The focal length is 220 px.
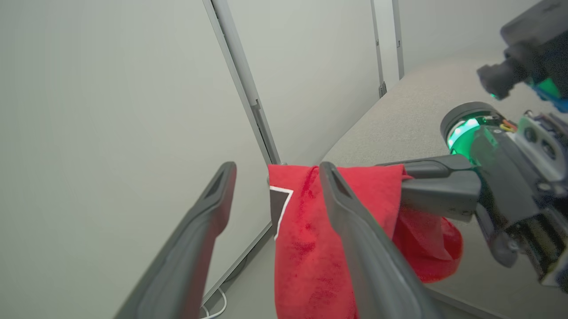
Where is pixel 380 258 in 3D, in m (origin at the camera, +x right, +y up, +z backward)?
(0.025, -0.028, -0.056)

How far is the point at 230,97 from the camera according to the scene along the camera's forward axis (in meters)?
0.638

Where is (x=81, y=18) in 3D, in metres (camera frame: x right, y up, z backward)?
(-0.381, 0.252, -0.382)

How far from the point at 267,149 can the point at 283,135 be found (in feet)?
0.293

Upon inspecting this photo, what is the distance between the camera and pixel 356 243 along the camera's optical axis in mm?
64

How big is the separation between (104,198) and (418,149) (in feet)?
2.144

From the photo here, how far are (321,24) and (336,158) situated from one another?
682mm

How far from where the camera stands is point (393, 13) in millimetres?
1198

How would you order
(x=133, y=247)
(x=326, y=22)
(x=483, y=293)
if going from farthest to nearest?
(x=326, y=22) → (x=133, y=247) → (x=483, y=293)

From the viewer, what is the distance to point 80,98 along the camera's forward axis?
39.3 centimetres

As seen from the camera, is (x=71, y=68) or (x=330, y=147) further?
(x=330, y=147)

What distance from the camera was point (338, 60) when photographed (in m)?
1.046

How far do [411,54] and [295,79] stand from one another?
34.05 inches

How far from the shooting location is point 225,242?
66.6 cm

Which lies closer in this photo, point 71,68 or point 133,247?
point 71,68

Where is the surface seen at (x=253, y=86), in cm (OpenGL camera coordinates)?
(-9.9, 21.4, -69.8)

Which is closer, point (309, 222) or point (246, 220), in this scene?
point (309, 222)

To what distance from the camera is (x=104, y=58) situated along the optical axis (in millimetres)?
415

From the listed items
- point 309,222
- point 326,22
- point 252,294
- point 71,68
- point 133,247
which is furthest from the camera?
point 326,22

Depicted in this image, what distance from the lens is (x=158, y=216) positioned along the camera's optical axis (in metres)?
0.515

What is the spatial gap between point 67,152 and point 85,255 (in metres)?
0.211

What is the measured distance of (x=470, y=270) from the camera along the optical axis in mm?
337

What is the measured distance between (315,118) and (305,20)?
0.394m
